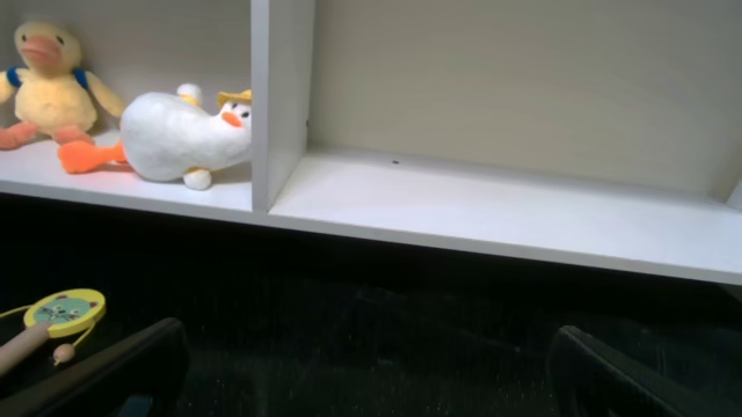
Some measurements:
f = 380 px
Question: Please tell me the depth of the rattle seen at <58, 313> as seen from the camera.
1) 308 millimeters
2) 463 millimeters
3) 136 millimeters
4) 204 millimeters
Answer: 1

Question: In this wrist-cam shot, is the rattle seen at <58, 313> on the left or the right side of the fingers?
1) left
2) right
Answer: 1

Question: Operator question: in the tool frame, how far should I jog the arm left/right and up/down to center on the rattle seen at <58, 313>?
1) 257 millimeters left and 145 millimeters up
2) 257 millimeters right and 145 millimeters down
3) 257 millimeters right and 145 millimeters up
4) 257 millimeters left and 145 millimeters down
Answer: 4

